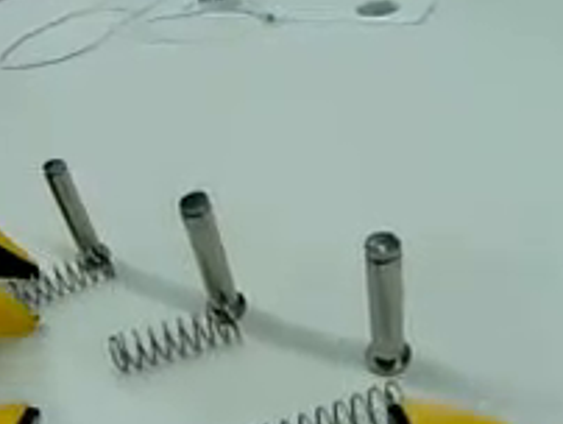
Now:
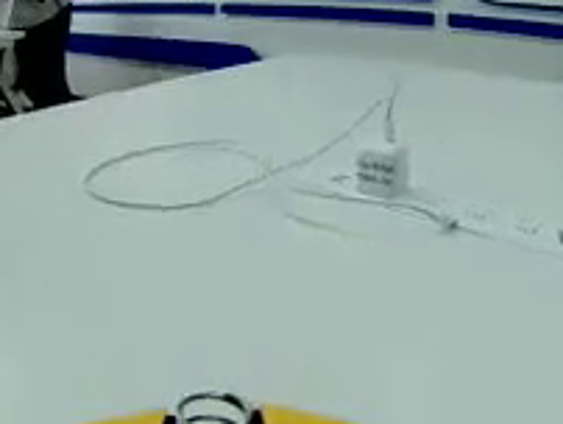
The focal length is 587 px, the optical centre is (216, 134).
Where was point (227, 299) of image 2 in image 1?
[100, 101]
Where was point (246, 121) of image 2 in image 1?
out of view
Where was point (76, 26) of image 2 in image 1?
out of view
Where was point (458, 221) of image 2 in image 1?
[274, 14]
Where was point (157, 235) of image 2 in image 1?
[53, 78]
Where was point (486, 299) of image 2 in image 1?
[286, 60]
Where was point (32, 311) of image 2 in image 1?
out of view
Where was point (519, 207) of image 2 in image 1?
out of view
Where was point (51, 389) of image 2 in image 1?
out of view
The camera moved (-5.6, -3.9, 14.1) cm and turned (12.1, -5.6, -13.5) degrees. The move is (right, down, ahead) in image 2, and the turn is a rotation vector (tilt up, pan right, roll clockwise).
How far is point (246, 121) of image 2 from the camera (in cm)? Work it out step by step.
In image 1: out of view, so can't triangulate
Depth ≈ 70.6 cm
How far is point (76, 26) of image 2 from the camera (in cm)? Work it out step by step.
In image 1: out of view, so can't triangulate
Depth ≈ 413.7 cm
